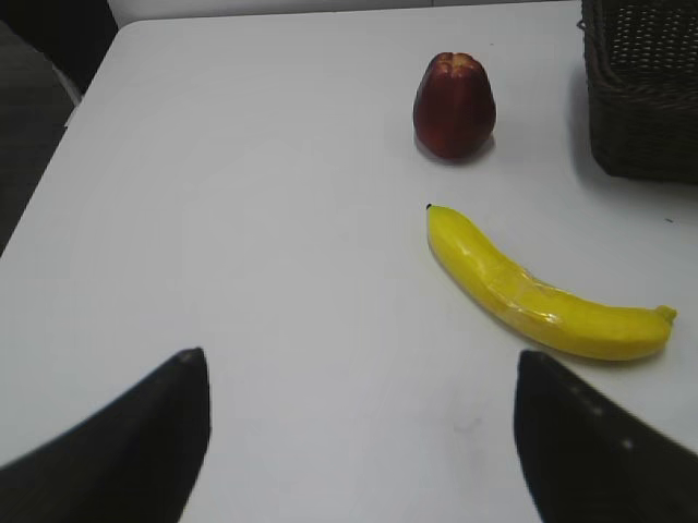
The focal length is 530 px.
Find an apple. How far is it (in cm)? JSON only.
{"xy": [453, 105], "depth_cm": 46.0}
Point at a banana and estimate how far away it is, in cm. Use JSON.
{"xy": [539, 300], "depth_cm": 36.5}
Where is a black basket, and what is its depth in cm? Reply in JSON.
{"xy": [644, 94], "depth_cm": 39.5}
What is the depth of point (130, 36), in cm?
66.8
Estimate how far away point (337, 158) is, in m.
0.514
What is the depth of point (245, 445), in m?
0.345
